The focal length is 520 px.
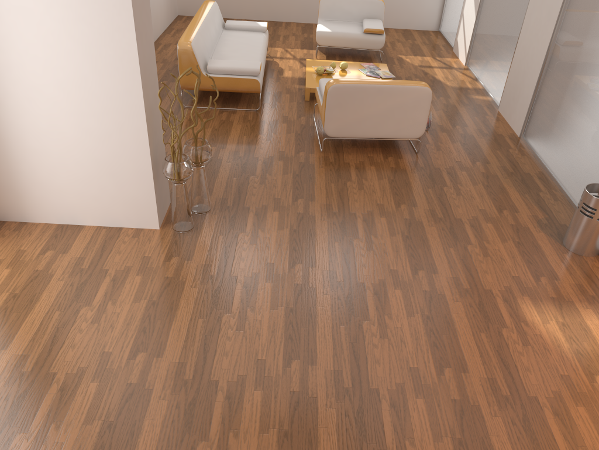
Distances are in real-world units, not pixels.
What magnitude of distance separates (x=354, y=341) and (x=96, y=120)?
2.02 metres

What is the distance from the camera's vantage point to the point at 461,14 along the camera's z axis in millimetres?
7304

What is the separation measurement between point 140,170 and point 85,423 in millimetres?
1592

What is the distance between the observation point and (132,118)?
10.3ft

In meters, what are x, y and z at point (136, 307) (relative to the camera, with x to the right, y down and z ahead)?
(-0.93, 0.47, 2.97)

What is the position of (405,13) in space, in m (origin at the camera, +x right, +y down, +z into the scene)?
(1.72, -3.42, 8.39)

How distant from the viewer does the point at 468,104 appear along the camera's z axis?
588cm

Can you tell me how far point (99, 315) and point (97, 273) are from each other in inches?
14.9

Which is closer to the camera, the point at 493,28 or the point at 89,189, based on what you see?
the point at 89,189

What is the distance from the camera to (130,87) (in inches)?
119

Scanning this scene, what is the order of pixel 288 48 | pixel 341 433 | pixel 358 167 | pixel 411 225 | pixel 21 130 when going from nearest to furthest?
1. pixel 341 433
2. pixel 21 130
3. pixel 411 225
4. pixel 358 167
5. pixel 288 48

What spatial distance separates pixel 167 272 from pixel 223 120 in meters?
2.33

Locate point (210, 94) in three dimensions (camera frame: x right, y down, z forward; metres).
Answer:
(-0.98, -1.44, 5.72)

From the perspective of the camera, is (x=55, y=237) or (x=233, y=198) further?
(x=233, y=198)

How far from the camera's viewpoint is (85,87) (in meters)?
3.03

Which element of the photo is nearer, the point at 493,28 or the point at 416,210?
the point at 416,210

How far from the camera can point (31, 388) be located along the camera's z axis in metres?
2.49

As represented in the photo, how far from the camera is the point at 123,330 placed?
9.27 feet

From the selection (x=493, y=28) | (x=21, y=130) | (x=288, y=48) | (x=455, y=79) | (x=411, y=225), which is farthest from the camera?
(x=288, y=48)

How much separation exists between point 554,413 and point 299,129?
3.40 metres

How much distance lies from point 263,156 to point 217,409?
2.59 meters

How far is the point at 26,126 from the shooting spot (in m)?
3.18

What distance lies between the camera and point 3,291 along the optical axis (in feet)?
9.91
